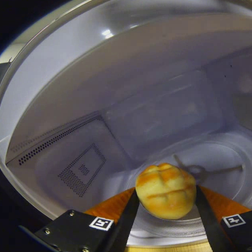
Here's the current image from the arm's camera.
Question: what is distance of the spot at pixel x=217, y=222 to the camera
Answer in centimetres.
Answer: It's about 4.6 centimetres away.

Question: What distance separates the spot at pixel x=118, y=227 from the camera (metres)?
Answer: Around 0.066 metres.

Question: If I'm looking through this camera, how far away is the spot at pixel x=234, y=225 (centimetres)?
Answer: 3.3 centimetres or so.

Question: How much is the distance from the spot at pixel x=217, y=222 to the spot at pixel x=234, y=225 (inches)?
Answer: Best guess: 0.5 inches.

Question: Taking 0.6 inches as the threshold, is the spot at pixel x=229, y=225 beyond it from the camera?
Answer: yep

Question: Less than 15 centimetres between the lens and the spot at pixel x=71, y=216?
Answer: yep

